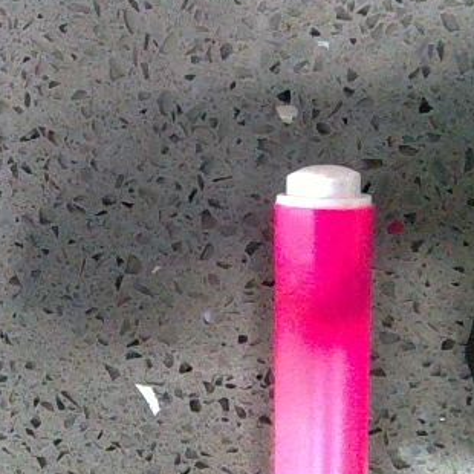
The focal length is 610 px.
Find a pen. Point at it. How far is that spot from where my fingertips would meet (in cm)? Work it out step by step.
Where the fingertips would meet: at (207, 329), depth ≈ 10.0 cm
Pen: at (324, 355), depth ≈ 9.2 cm
Ahead = object depth - fingertip depth = 9.2 - 10.0 = -0.8 cm
Right of the fingertips ≈ 1.7 cm
Down from the fingertips ≈ 0.2 cm
Distance = √(ahead² + right² + down²) = √((-0.8)² + 1.7² + 0.2²) = 1.9 cm
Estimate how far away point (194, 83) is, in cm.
10.3
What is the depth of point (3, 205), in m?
0.11
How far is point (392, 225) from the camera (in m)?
0.10
